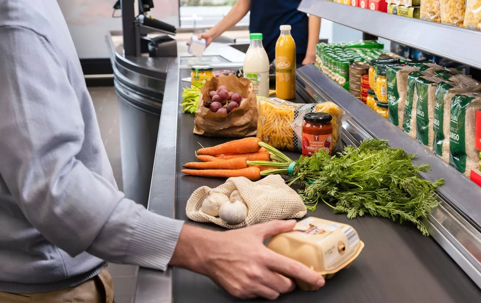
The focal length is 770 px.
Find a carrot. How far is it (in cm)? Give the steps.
Pixel: (227, 173)
Edge pixels: (180, 171), (259, 173)
Size in the image = √((259 - 180)² + (173 - 171)²) = 79 px
Real size ≈ 18.0 cm
Distance = focal length · real size / size in the image = 770 · 18.0 / 79 = 175.4 cm
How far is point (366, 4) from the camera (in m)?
1.945
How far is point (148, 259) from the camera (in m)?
1.325
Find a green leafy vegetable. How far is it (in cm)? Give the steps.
Pixel: (365, 182)
Edge pixels: (261, 172), (435, 194)
Size in the image = √((435 - 261)² + (194 - 172)²) = 175 px
Real size ≈ 36.0 cm
Distance = focal length · real size / size in the image = 770 · 36.0 / 175 = 158.4 cm
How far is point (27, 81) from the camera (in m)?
1.217
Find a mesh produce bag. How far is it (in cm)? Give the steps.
Pixel: (255, 199)
Edge pixels: (187, 203), (300, 199)
Size in the image = √((300 - 187)² + (203 - 199)²) = 113 px
Real size ≈ 22.7 cm
Distance = focal length · real size / size in the image = 770 · 22.7 / 113 = 154.7 cm
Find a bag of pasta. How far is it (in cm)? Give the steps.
Pixel: (291, 121)
Edge pixels: (257, 123), (344, 118)
Size in the image = √((344 - 257)² + (123 - 118)²) = 87 px
Real size ≈ 21.8 cm
Distance = focal length · real size / size in the image = 770 · 21.8 / 87 = 192.9 cm
